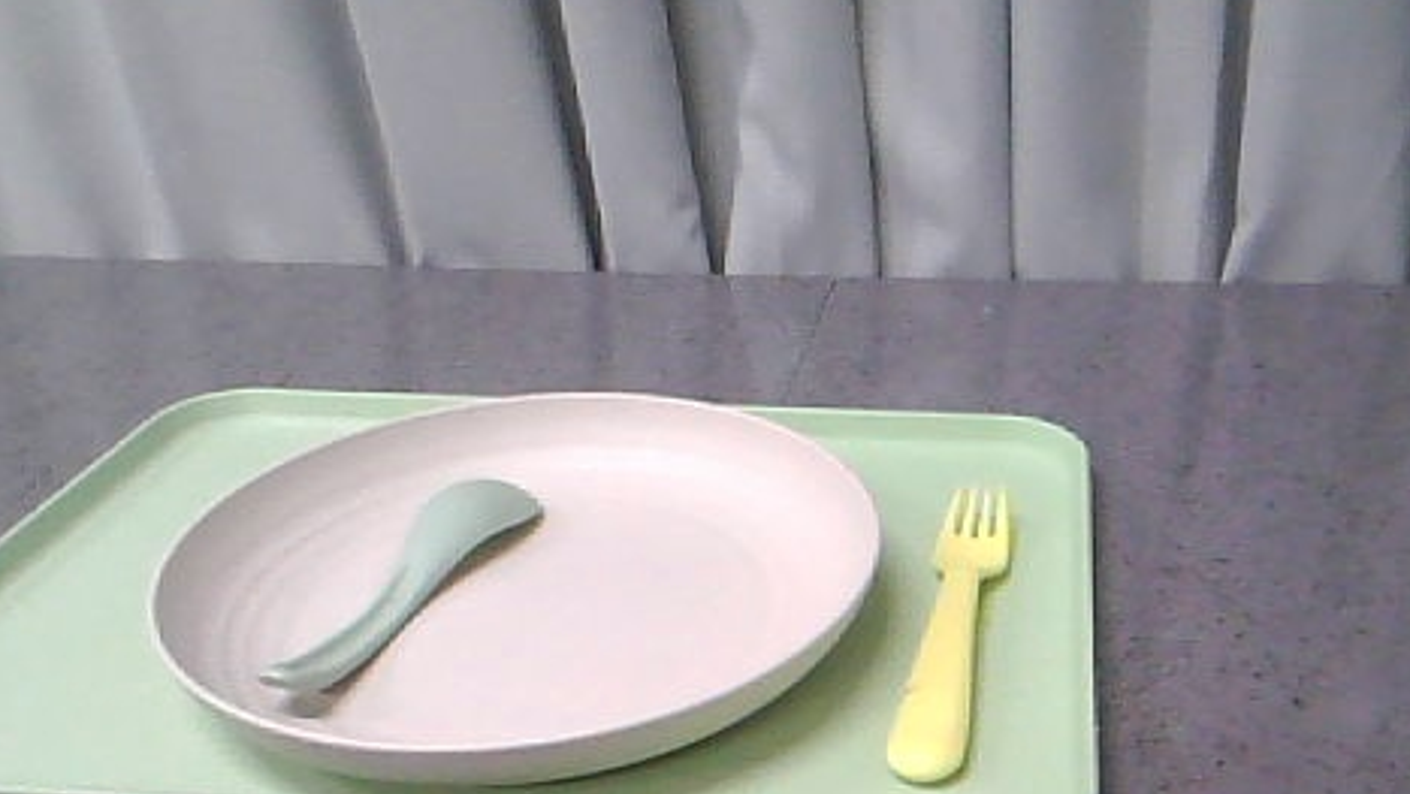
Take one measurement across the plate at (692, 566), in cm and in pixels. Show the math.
Actual size ≈ 22.0 cm
Edge pixels: (166, 661), (877, 519)
Size in pixels = sqrt((877 - 166)^2 + (661 - 519)^2) = 725 px
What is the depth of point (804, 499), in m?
0.52
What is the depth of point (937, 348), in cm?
68.7
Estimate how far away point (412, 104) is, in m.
0.77
